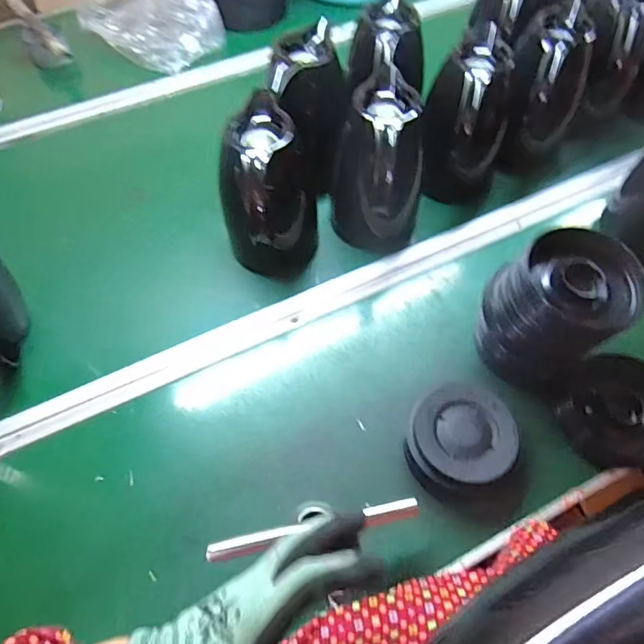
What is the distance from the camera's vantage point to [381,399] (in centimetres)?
58.5

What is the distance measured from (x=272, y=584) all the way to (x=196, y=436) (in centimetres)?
27.8

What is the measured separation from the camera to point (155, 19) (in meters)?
0.912

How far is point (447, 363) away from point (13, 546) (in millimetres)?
523

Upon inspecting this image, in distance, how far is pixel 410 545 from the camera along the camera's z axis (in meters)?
0.506

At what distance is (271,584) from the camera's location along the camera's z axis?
1.017 ft

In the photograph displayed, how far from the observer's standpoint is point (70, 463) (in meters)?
0.549

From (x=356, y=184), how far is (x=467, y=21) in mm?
416

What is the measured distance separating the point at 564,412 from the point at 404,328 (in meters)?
0.210

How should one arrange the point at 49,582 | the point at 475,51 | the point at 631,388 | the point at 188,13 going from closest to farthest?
1. the point at 49,582
2. the point at 631,388
3. the point at 475,51
4. the point at 188,13

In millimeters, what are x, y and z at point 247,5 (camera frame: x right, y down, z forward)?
(-149, -629, 960)

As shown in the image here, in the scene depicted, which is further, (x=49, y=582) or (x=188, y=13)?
(x=188, y=13)

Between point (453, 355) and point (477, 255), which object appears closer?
point (453, 355)

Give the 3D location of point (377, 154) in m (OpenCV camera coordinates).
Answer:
(0.062, -0.186, 0.537)

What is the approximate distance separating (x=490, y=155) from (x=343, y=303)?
0.305 m

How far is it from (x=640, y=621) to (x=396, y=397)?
36.1 cm

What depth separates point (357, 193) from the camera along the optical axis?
2.131 ft

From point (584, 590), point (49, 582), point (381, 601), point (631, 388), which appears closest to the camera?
point (584, 590)

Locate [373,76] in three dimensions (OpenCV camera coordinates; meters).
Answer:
(0.061, -0.293, 0.575)

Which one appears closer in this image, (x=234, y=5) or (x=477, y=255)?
(x=477, y=255)

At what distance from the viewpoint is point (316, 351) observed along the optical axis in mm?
622

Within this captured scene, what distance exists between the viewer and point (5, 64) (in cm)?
94.5

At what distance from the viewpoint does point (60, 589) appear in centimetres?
48.8
